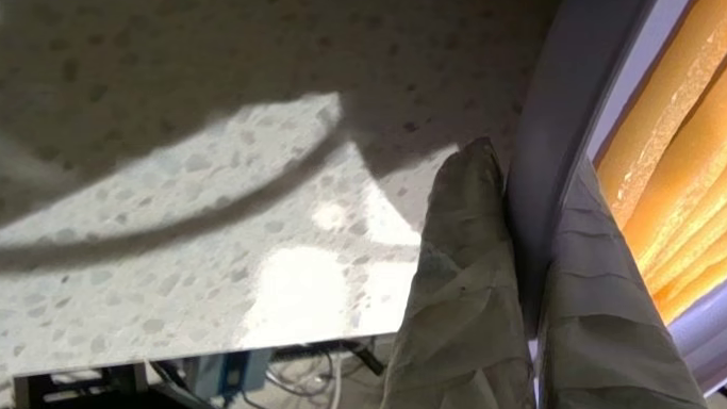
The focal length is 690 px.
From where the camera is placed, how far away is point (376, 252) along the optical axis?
16.6 cm

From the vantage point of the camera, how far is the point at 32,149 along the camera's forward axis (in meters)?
0.120

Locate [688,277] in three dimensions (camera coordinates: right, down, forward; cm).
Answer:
(8.9, 2.0, 18.0)

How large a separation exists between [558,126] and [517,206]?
0.052 ft

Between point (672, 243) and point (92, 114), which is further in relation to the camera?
point (672, 243)

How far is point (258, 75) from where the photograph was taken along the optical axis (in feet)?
0.420

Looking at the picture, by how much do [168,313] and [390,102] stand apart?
0.064 m

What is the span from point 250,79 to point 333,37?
1.7 cm

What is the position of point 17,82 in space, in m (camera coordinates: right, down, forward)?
(-0.052, -0.018, 0.113)

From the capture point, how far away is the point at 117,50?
0.116 meters

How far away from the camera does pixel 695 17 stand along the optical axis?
0.131 m

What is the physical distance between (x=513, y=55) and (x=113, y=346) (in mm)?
104

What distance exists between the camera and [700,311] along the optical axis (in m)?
0.209

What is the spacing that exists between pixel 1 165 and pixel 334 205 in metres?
0.062

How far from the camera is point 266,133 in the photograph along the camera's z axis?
13.5 centimetres

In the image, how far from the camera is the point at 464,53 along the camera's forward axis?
0.144 metres

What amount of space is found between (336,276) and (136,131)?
0.195 feet

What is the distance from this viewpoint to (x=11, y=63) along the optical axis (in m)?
0.111

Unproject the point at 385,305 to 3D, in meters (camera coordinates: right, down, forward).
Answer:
(0.006, 0.026, 0.179)
